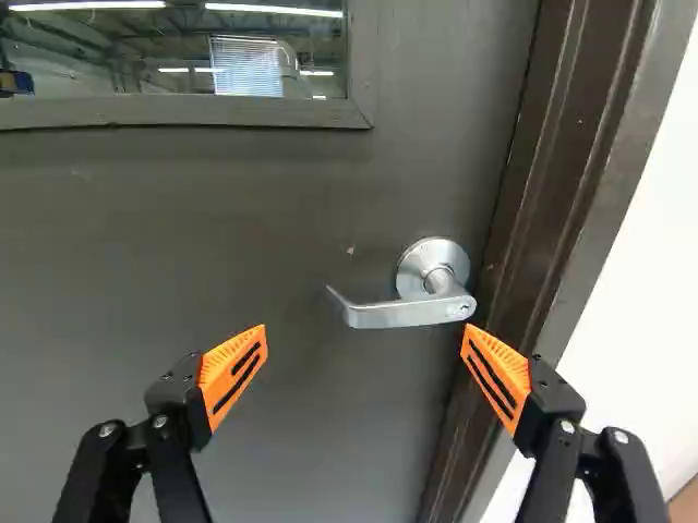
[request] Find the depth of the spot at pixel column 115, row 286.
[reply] Estimated at 25.5 cm.
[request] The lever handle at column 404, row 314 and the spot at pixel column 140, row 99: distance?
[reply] Estimated: 27.1 cm.
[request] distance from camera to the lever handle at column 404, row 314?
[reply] The camera is 23.1 cm from the lever handle at column 404, row 314.
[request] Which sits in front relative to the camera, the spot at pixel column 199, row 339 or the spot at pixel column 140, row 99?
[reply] The spot at pixel column 140, row 99 is closer.
